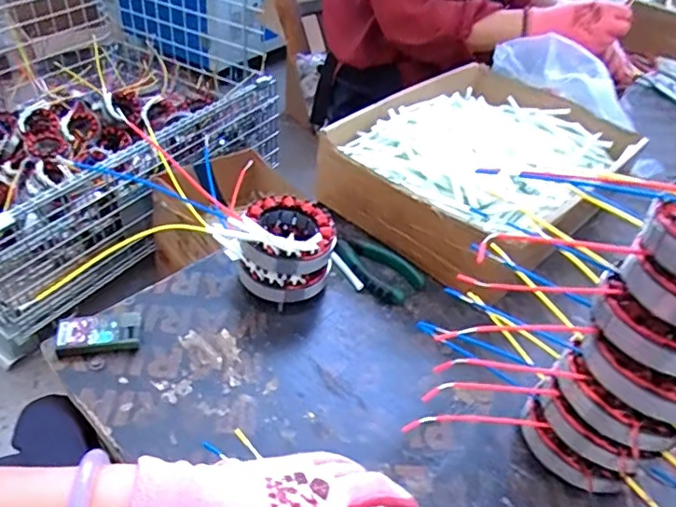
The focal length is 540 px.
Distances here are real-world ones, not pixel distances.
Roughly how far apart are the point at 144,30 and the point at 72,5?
0.613ft

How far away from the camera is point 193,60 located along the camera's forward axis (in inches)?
56.88

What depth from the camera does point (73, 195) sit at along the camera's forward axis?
0.958 m

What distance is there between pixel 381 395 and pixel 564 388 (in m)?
0.135

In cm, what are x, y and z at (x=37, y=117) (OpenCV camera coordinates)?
(-65.4, -29.6, 114.0)

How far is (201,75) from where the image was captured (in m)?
1.390

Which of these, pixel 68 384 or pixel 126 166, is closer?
pixel 68 384

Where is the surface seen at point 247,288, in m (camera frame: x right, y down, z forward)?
(-0.085, 0.033, 0.504)

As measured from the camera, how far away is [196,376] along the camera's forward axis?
1.431ft

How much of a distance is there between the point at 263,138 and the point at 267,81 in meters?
0.149

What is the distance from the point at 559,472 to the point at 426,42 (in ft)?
2.209

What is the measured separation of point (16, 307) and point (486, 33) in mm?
946

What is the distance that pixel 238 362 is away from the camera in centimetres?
45.1

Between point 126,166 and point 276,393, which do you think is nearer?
point 276,393

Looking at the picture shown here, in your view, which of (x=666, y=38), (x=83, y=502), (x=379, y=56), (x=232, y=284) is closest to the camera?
(x=83, y=502)

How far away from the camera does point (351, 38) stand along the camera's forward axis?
1004mm

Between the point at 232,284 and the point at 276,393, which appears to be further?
the point at 232,284

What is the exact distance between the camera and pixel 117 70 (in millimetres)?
1529

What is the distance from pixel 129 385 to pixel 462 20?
0.722 meters

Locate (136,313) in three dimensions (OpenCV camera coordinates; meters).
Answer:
(-0.178, 0.053, 0.469)

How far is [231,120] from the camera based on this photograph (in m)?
1.241

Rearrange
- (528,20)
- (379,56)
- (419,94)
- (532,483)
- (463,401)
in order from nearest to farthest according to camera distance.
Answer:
(532,483) → (463,401) → (419,94) → (528,20) → (379,56)

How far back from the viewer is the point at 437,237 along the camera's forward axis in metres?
0.521
